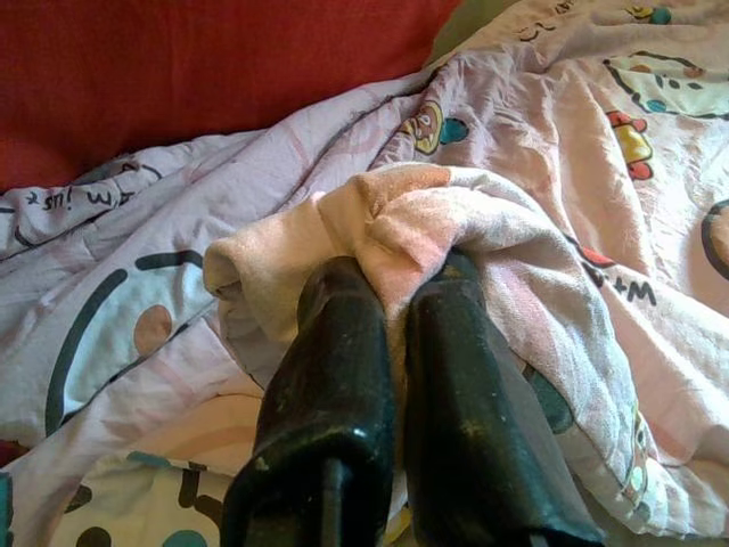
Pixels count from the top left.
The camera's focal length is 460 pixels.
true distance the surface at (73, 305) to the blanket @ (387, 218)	27.8 cm.
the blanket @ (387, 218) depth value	9.1 cm.
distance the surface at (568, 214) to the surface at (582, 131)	14.9 cm.
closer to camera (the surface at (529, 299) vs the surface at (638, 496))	The surface at (529, 299).
